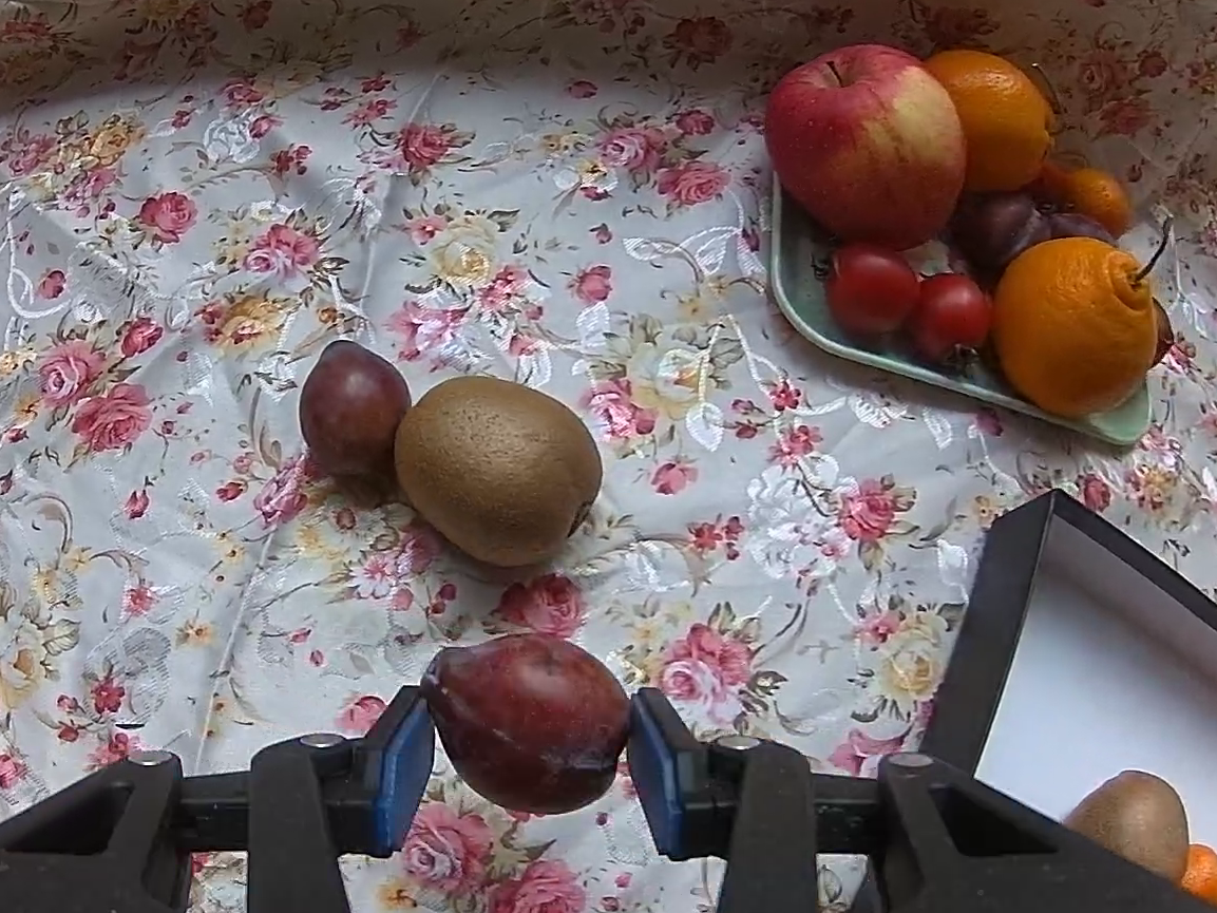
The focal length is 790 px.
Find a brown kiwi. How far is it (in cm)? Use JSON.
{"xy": [497, 460], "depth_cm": 20.2}
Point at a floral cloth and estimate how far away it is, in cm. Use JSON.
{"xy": [63, 136], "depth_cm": 27.1}
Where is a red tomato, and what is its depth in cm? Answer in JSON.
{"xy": [873, 284], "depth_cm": 24.2}
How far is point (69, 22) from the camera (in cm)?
24.9
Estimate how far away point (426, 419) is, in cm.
20.8
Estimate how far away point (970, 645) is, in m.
0.22
